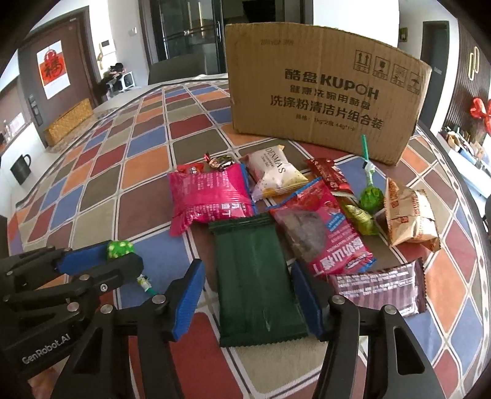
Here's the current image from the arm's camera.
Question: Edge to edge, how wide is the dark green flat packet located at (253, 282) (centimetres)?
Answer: around 4.5 cm

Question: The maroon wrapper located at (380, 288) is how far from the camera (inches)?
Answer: around 3.7 in

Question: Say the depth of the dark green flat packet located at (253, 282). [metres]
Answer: around 0.111 m

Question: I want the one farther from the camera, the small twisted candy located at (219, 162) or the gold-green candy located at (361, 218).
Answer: the small twisted candy

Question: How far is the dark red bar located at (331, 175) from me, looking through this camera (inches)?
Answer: around 6.2 in

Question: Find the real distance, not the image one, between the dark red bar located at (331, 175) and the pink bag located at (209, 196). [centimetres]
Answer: around 10.9 cm

